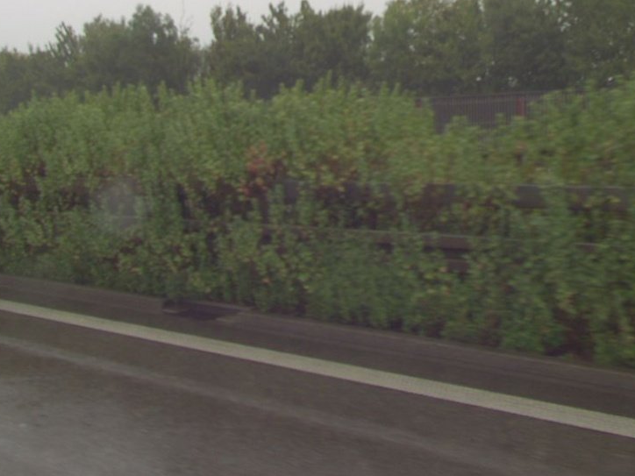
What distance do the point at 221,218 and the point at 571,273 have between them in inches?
152

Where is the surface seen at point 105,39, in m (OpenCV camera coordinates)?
(-10.36, -9.44, 41.68)

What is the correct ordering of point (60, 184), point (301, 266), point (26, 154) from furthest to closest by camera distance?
point (26, 154), point (60, 184), point (301, 266)

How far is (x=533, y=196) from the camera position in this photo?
6.89 m

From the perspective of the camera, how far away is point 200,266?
8.73 meters

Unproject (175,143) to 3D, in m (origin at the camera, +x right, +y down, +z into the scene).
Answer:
(-1.44, -0.93, 8.79)

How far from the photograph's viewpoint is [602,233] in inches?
266

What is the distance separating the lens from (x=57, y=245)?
10.2 meters

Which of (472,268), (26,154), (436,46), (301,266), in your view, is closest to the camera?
(472,268)

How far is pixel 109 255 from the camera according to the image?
9075 mm

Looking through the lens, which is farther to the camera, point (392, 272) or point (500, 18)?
point (500, 18)

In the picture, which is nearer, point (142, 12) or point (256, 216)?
point (256, 216)

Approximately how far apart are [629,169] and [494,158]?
1.10 metres

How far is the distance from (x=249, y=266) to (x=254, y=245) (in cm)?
45

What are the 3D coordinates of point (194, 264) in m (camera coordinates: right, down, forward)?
(-1.22, 0.24, 8.70)

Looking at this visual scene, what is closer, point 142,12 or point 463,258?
point 463,258

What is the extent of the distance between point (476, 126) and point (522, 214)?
0.98 metres

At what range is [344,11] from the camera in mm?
36330

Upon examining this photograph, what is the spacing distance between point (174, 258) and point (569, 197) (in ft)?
13.6

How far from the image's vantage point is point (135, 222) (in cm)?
960

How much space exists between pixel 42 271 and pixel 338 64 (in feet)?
92.4

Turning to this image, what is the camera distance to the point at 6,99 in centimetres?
5235

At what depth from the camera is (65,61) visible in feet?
167
